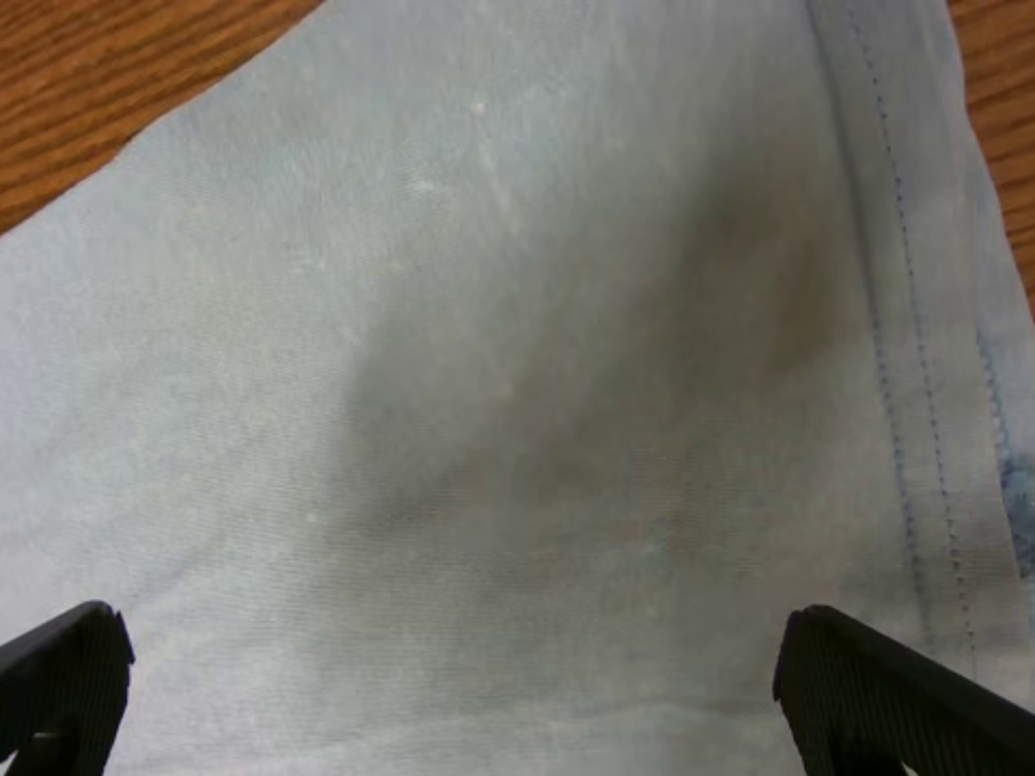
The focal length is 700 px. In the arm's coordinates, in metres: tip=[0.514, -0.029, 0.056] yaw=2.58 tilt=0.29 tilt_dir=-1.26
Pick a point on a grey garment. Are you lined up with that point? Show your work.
Grey garment: pixel (490, 376)
Where the gripper would land: (514, 484)
Gap right in the image ≈ -0.006 m
Gap up in the image ≈ 0.023 m
Image right, in the arm's axes = (cos(yaw), sin(yaw)) = (cos(2.58), sin(2.58)) = (-0.846, 0.533)
Image up, in the arm's axes = (-sin(yaw), cos(yaw)) = (-0.533, -0.846)
Move = gap right × image right + gap up × image up = -0.006 × (-0.846, 0.533) + 0.023 × (-0.533, -0.846) = (-0.007, -0.023) m
Goal = tip + move = (0.514, -0.029) + (-0.007, -0.023) = (0.507, -0.052) m
Length of the move = √((-0.007)² + (-0.023)²) = 0.024 m
Lined up (within 0.02 m)? 0.024 ≥ 0.02, so no
